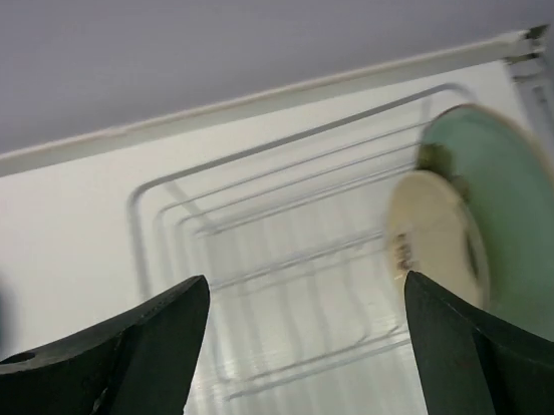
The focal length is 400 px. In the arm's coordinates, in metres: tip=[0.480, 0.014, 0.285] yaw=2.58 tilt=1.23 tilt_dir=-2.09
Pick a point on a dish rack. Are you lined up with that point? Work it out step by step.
Dish rack: at (305, 384)
Going straight down, the gripper lands at: (351, 342)
Error right in the picture ~ -0.047 m
Error up in the picture ~ -0.039 m
Picture right, in the arm's axes = (cos(yaw), sin(yaw)) = (cos(2.58), sin(2.58)) = (-0.846, 0.533)
Picture up, in the arm's axes = (-sin(yaw), cos(yaw)) = (-0.533, -0.846)
Move = error right * picture right + error up * picture up = -0.047 * (-0.846, 0.533) + (-0.039) * (-0.533, -0.846) = (0.061, 0.008) m
New position = tip + move = (0.480, 0.014) + (0.061, 0.008) = (0.541, 0.022) m
Length of the move = sqrt(0.061**2 + 0.008**2) = 0.062 m
Lined up (within 0.02 m)? 0.062 >= 0.02, so no
